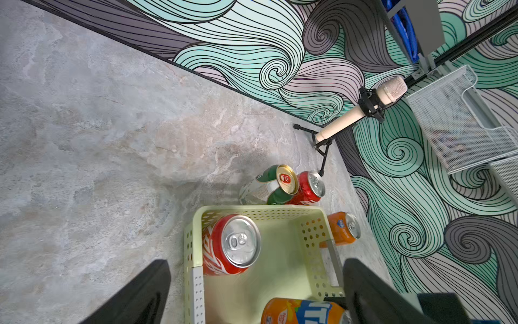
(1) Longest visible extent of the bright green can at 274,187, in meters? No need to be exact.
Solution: 0.10
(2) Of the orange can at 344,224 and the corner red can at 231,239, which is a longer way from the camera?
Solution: orange can
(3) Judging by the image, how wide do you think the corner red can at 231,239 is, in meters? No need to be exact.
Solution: 0.07
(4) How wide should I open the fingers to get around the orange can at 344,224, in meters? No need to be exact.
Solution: 0.06
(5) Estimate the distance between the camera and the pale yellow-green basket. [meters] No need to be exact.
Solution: 0.28
